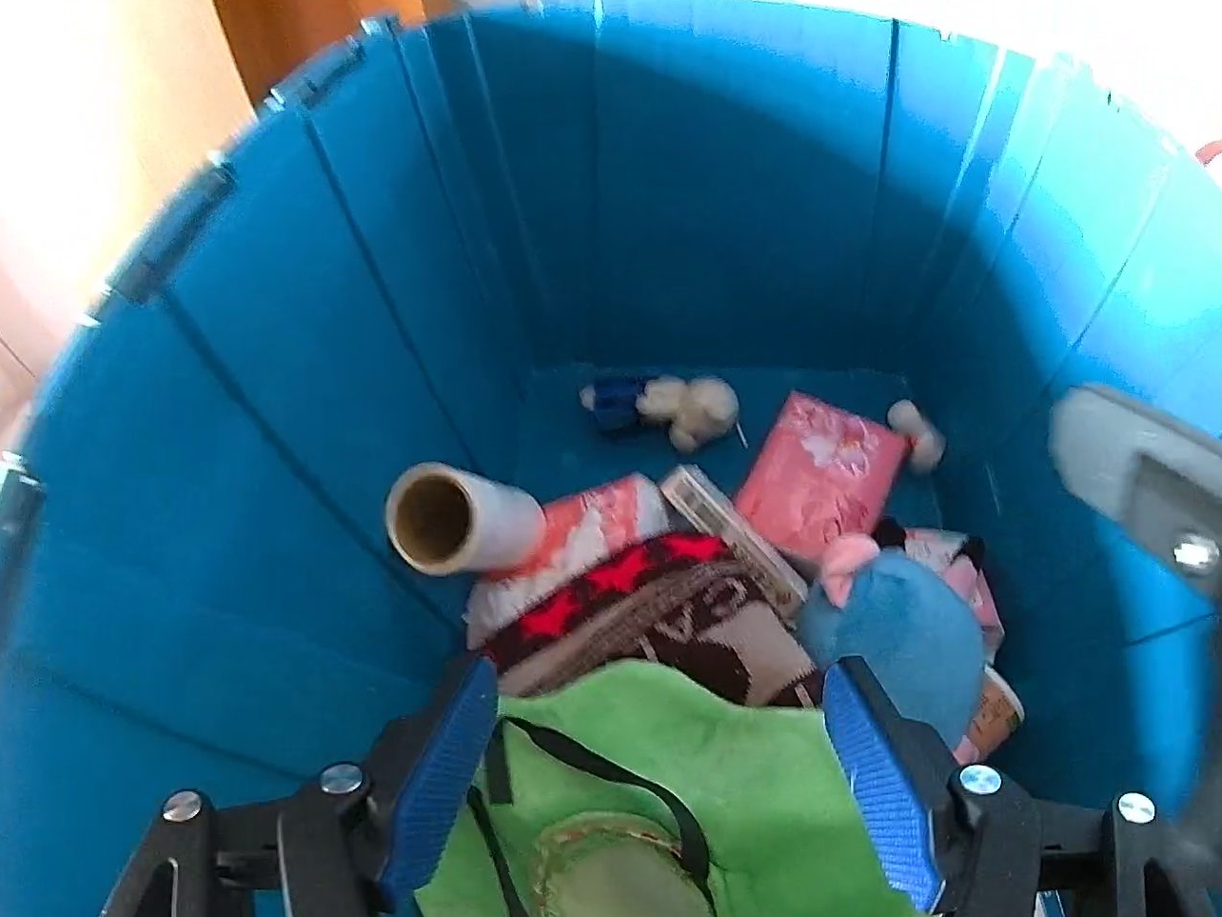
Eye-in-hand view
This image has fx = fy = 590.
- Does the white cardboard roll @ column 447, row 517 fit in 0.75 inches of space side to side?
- no
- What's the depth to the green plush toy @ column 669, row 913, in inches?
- Around 6.7 inches.
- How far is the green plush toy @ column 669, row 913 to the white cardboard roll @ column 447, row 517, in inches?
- They're about 7.7 inches apart.
